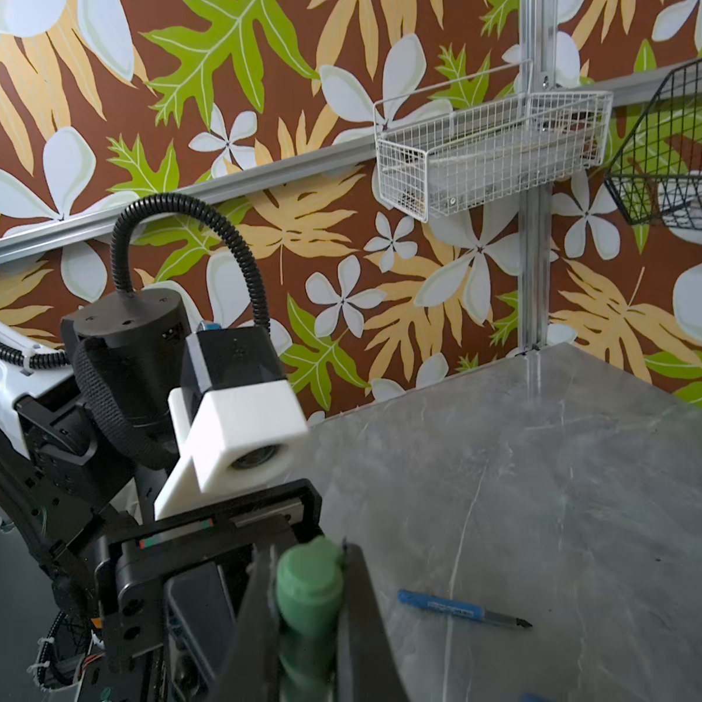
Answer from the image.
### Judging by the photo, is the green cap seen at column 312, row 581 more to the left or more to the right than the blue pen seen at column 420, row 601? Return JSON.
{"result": "left"}

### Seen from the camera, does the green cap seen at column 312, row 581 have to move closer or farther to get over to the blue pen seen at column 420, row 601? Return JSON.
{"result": "farther"}

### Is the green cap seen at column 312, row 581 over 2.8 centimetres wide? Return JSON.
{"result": false}

